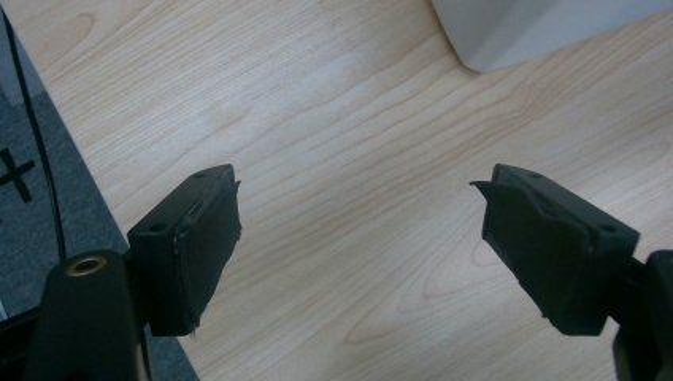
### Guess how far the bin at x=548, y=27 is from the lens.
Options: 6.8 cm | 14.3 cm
14.3 cm

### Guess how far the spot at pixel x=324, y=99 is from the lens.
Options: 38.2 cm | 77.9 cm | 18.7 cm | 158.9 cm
18.7 cm

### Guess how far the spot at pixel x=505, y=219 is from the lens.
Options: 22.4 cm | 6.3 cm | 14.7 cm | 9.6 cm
9.6 cm

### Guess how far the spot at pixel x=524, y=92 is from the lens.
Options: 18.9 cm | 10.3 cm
18.9 cm

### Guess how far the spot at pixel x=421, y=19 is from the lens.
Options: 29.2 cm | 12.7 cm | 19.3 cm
19.3 cm

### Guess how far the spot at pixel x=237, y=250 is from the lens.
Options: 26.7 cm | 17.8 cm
17.8 cm

